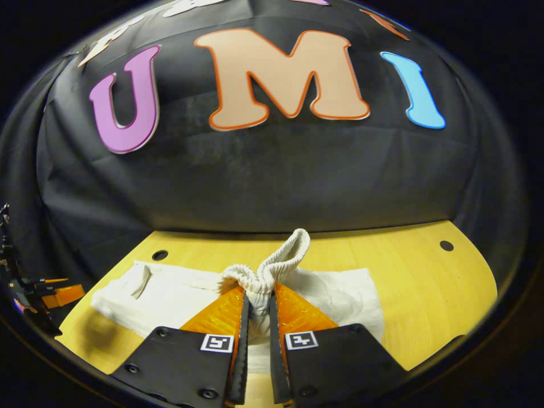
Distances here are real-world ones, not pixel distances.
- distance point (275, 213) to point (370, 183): 28 cm
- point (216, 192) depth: 47 cm
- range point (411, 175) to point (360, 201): 19 cm
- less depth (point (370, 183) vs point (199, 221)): point (370, 183)
